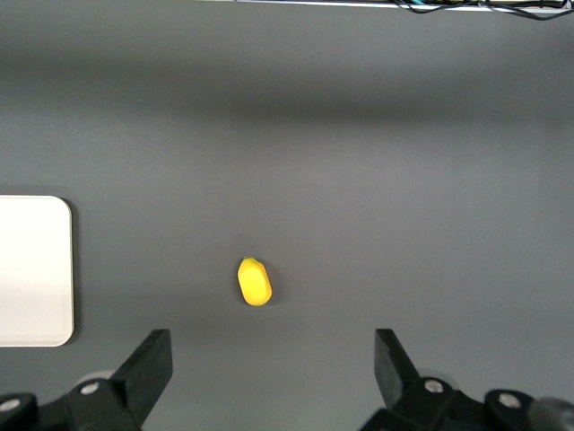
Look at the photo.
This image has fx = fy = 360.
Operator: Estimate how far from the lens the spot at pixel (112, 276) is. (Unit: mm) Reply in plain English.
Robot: The camera is separated from the spot at pixel (112, 276) by 591 mm.
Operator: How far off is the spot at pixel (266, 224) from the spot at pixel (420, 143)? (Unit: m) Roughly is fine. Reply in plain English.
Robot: From the spot at pixel (420, 143) to the spot at pixel (266, 224) it is 0.29 m.
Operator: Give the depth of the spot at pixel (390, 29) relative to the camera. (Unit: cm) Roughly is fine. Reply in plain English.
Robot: The camera is separated from the spot at pixel (390, 29) by 58 cm.
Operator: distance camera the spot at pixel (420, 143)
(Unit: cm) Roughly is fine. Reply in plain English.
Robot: Along the camera's viewing axis, the spot at pixel (420, 143) is 59 cm out.
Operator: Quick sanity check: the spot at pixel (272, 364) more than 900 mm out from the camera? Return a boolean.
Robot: false
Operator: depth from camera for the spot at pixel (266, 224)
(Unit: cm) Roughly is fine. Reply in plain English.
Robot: The z-distance from the camera to the spot at pixel (266, 224) is 59 cm.
